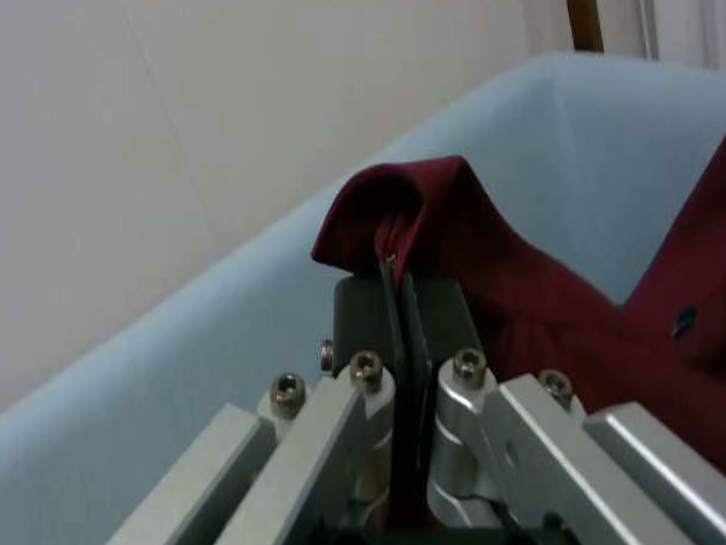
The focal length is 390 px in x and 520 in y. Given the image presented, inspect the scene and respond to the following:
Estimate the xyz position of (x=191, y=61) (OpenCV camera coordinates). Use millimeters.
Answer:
(-261, -240, 584)

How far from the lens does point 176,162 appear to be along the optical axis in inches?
23.02

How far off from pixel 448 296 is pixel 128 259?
1.901 feet

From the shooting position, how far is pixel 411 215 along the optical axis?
5.53 inches

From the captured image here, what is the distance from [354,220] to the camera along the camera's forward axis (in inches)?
5.75

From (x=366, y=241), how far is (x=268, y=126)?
0.55 metres

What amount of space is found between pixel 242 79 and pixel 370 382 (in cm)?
61.5

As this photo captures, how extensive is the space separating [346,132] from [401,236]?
590 mm

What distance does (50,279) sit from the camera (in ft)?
1.71

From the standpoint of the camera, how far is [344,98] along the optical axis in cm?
69.7

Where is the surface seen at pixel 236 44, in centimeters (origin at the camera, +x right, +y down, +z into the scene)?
(-20.0, -26.9, 60.7)

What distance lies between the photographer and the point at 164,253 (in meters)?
0.59

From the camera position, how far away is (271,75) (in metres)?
0.64

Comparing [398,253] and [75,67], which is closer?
[398,253]

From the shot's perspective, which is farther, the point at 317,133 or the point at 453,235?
the point at 317,133

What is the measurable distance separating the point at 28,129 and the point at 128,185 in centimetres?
12.8

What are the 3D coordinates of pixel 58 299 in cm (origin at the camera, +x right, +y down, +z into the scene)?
(-42.5, 2.8, 52.7)

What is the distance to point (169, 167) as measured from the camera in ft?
1.91

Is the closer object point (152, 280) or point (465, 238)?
point (465, 238)

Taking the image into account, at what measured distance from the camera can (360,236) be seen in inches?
5.82

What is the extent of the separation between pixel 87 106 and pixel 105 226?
127 mm
